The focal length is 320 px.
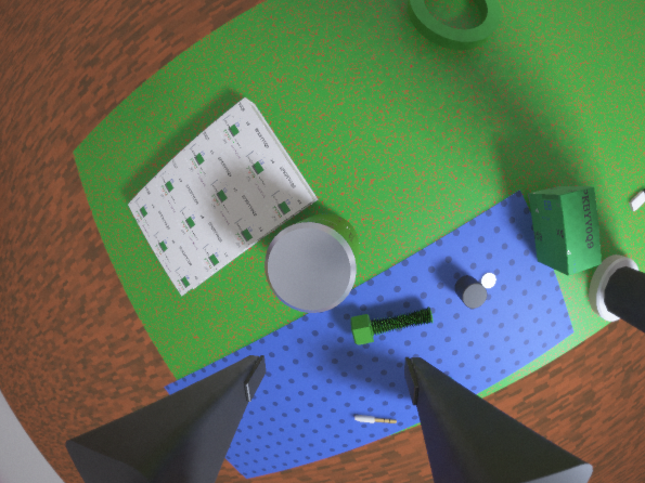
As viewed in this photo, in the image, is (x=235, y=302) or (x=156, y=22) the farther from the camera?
(x=156, y=22)

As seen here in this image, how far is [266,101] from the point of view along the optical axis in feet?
1.114

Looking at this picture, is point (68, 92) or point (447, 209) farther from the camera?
point (68, 92)

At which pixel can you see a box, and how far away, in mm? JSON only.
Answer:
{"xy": [566, 227], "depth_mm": 245}

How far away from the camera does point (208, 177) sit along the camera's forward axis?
1.087 feet

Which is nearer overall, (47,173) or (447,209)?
(447,209)

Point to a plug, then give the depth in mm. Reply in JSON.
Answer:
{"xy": [374, 419], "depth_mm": 373}

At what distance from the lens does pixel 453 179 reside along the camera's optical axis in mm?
324

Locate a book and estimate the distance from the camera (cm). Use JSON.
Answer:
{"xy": [219, 196], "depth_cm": 33.3}

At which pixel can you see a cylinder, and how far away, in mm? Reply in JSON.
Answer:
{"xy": [471, 291], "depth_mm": 305}

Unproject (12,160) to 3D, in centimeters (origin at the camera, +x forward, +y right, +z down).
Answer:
(151.4, -228.0, -58.3)

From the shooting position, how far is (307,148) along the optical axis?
342 millimetres

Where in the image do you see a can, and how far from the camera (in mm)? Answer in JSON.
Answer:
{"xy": [313, 263], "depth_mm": 246}

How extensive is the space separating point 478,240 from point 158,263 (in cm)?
40.0

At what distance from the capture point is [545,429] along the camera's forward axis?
126.3 centimetres

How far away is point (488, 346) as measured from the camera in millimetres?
345

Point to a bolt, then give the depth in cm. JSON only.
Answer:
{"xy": [371, 328], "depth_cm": 33.6}

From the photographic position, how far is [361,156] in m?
0.335

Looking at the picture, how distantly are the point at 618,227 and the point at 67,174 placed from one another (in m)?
2.224

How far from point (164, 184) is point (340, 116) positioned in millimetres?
216

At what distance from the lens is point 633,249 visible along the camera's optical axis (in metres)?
0.294

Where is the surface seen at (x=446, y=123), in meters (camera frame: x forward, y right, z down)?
(0.315, 0.133, -0.129)

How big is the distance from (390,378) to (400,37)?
0.410m
